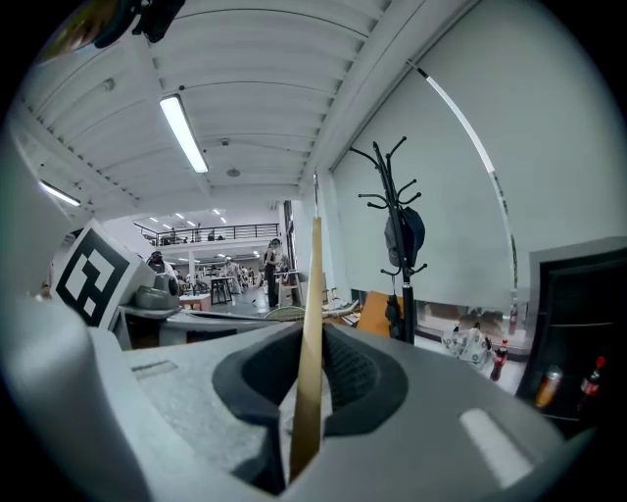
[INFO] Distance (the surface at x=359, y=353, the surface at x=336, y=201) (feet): 7.4
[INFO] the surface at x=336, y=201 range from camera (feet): 7.1
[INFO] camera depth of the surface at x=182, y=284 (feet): 11.9
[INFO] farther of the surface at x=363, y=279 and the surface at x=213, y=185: surface at x=213, y=185
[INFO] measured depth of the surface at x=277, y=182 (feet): 9.6
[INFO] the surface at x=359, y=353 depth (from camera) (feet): 0.2
